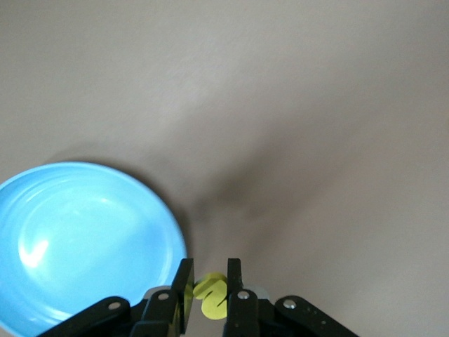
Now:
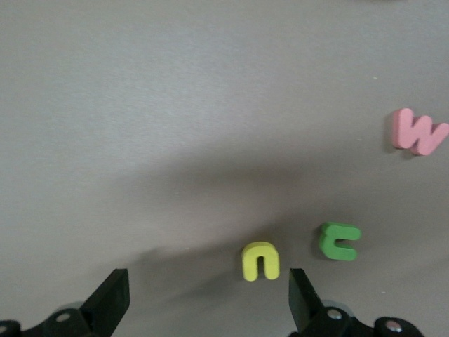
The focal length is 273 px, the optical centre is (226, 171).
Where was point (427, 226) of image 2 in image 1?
out of view
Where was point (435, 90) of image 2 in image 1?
out of view
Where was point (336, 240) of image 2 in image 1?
out of view
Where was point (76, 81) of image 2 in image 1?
[337, 42]
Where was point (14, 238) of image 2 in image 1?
[322, 153]
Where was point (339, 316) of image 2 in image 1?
on the gripper
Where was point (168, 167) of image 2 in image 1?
[401, 76]
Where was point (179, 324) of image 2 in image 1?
[426, 173]
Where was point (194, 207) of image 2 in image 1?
[420, 96]
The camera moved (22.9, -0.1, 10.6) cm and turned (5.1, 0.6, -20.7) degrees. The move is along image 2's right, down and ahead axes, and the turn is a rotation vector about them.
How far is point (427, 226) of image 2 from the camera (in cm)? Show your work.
Same point in image 1: out of view, so can't triangulate
Depth ≈ 18.8 cm
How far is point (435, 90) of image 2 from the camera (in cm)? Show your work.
Same point in image 1: out of view, so can't triangulate
Depth ≈ 17.6 cm
